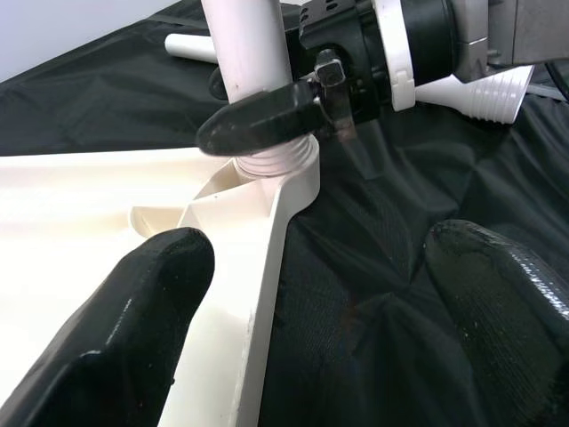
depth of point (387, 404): 15.6 centimetres
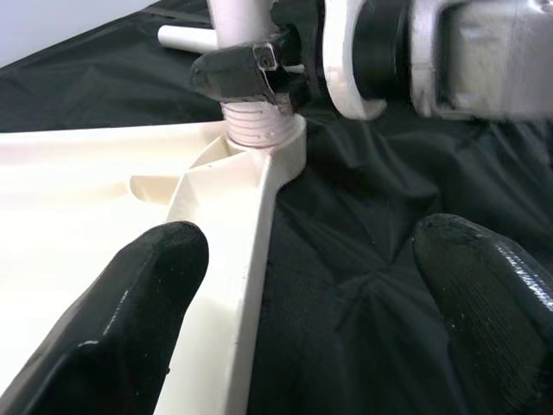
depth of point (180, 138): 24.5 centimetres
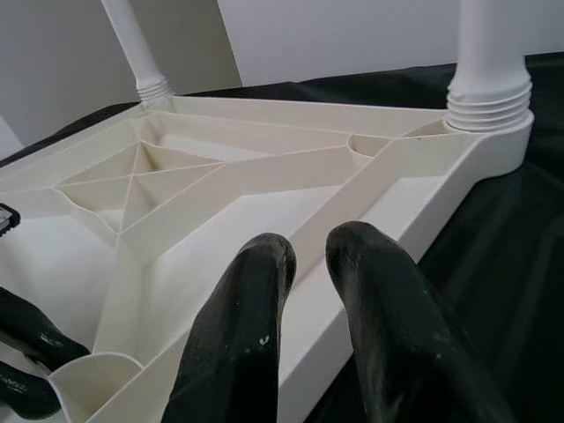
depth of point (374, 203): 21.1 centimetres
